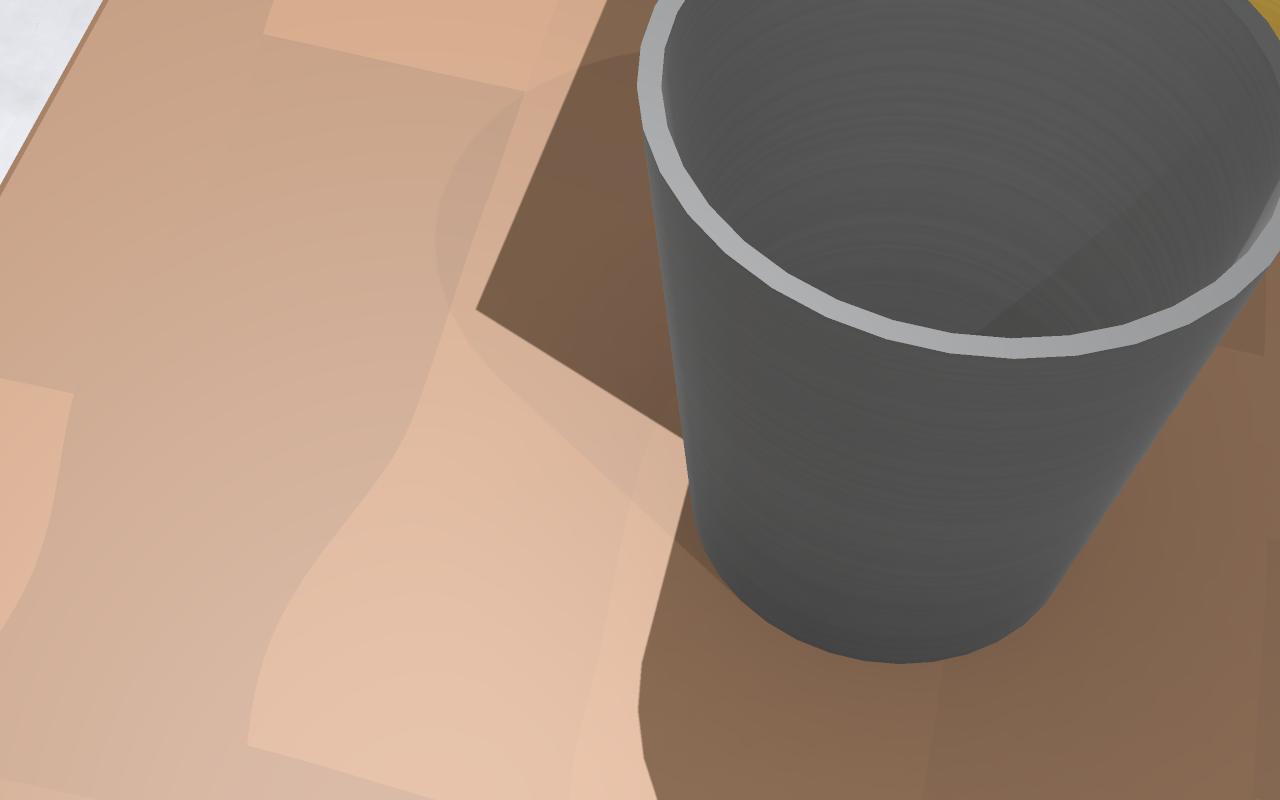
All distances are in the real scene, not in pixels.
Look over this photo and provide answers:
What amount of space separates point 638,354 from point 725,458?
2.42 inches

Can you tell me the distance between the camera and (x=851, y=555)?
31.9 centimetres

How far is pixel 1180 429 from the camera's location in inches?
14.77

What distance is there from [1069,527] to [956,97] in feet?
0.22

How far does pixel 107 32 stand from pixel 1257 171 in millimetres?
208

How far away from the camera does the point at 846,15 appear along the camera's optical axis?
0.33 meters

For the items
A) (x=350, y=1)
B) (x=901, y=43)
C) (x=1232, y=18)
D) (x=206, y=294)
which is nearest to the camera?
(x=1232, y=18)

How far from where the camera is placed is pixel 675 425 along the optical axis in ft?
1.22

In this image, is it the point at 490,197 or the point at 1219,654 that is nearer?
the point at 1219,654

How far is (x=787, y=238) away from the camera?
0.35 metres

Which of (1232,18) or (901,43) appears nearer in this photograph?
(1232,18)

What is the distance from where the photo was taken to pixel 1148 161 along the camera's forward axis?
0.33m

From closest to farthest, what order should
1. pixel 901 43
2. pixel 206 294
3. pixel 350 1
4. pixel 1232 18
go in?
pixel 1232 18 < pixel 901 43 < pixel 206 294 < pixel 350 1

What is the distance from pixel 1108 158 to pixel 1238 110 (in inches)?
1.14

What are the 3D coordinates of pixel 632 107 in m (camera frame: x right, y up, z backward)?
(-0.001, 0.050, -0.412)

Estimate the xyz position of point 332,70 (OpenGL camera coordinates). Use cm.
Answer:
(-5.3, 5.7, -41.4)

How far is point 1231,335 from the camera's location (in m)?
0.39

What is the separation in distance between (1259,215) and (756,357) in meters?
0.07

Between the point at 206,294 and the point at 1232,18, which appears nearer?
the point at 1232,18

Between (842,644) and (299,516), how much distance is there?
0.271 feet

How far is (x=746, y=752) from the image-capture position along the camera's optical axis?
0.34 meters

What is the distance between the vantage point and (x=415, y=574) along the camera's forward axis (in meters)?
0.35

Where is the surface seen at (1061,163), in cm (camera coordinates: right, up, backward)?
(6.0, 3.4, -34.3)
